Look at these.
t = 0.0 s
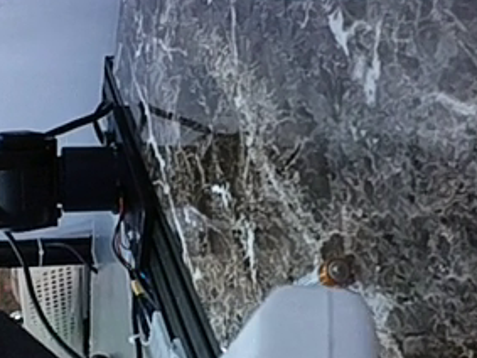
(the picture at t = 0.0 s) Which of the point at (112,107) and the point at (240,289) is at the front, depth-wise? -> point at (240,289)
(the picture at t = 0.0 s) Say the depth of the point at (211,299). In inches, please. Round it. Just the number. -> 13
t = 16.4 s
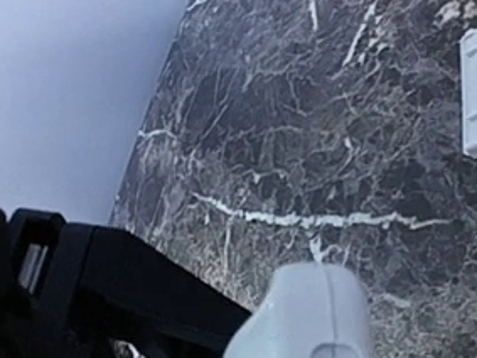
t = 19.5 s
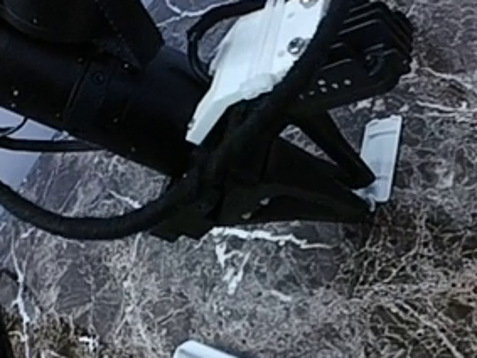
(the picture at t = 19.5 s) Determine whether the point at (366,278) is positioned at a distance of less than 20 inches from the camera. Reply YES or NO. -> YES
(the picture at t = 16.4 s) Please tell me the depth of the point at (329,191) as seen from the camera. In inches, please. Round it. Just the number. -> 11
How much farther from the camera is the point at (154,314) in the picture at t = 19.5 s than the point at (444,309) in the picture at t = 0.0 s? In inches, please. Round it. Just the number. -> 9
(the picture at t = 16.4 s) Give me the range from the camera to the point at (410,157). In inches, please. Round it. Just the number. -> 9
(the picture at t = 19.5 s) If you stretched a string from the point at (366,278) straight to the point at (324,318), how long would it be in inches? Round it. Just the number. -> 1
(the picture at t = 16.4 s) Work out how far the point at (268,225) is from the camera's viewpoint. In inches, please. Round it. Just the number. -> 13
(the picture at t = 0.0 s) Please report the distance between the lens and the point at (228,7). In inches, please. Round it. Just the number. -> 12
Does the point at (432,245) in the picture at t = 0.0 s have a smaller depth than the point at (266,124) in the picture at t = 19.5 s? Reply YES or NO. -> YES
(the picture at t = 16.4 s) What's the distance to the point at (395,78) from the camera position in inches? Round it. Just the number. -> 11
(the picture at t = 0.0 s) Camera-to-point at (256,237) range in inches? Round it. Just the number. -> 11
